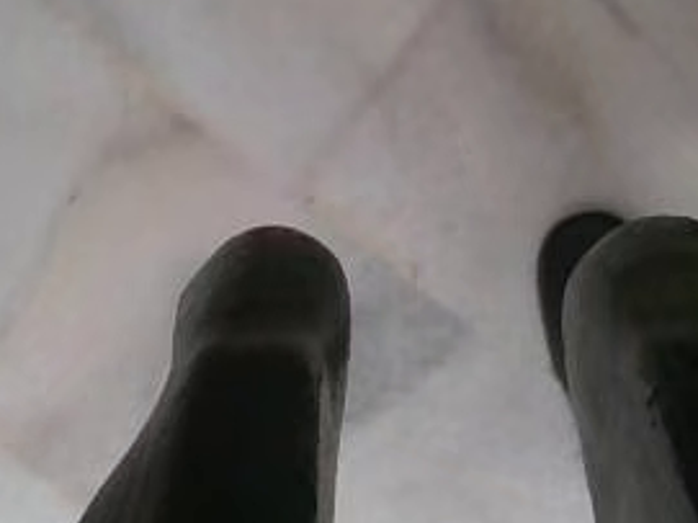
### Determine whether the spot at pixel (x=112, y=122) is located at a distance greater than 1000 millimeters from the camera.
no

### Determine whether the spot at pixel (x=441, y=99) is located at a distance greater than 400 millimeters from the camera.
yes

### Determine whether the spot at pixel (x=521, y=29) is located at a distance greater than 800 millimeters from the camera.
no

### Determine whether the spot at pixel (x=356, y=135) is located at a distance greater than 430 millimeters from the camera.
yes

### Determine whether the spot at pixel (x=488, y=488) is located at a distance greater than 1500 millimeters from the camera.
no

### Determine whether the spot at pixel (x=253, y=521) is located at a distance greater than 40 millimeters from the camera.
yes

